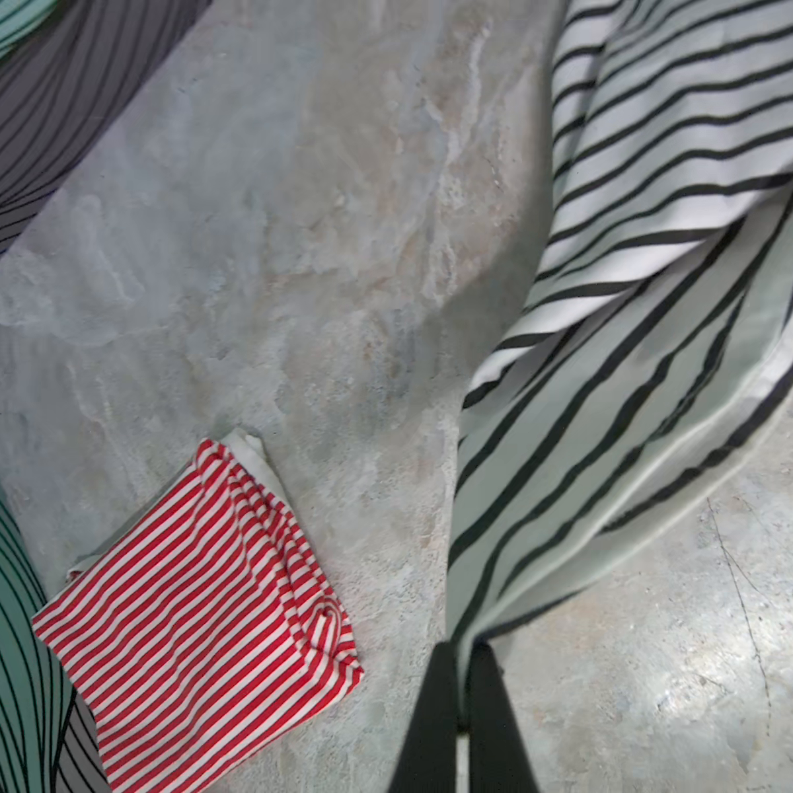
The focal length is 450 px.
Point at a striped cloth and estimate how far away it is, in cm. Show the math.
Pixel: (197, 634)
Edge pixels: (138, 522), (255, 751)
Apparent size = sqrt((255 - 138)**2 + (751 - 522)**2) = 257 px
Actual size ~ 16.5 cm
Depth = focal length * actual size / apparent size = 450 * 16.5 / 257 = 28.9 cm
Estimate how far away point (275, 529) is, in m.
0.300
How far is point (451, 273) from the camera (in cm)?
29.4
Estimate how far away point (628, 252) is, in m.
0.217
